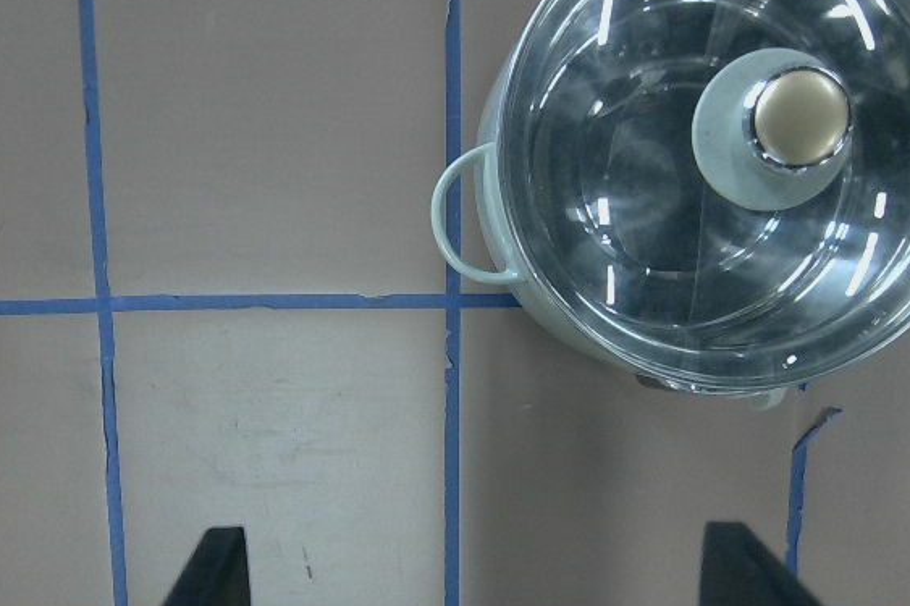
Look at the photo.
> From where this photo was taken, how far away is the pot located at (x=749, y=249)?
45.4 centimetres
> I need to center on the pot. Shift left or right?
right
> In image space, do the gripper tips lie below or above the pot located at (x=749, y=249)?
below
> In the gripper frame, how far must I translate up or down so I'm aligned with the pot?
up: 4.3 centimetres
